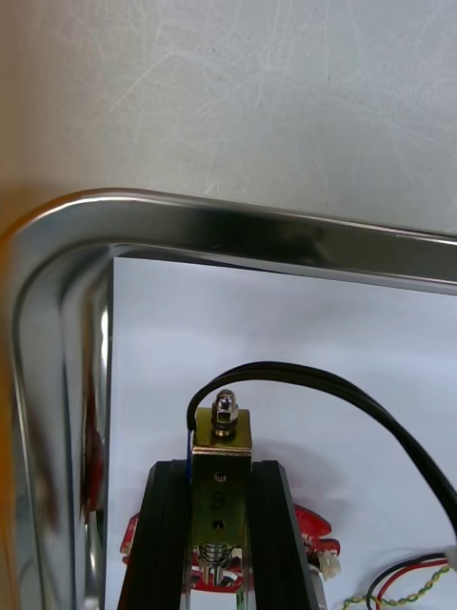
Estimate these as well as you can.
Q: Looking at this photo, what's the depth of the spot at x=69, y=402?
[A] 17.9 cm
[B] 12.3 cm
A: [B]
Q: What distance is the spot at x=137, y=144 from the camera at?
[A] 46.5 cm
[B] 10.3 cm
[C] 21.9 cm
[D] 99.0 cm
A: [B]
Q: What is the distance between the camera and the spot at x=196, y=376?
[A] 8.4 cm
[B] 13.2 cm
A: [B]
